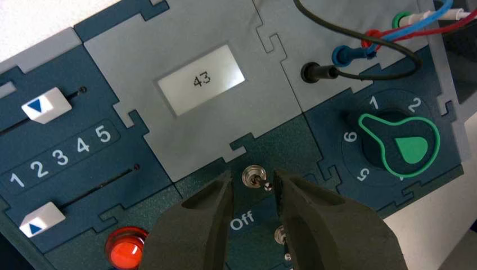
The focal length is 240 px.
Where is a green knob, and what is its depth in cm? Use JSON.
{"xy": [402, 146], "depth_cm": 15.6}
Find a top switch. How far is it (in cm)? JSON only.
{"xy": [255, 177], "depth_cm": 16.7}
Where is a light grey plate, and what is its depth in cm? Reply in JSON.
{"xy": [135, 62], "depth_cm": 14.3}
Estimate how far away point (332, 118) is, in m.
0.17
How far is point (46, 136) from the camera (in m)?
0.14
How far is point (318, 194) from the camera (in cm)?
9.8
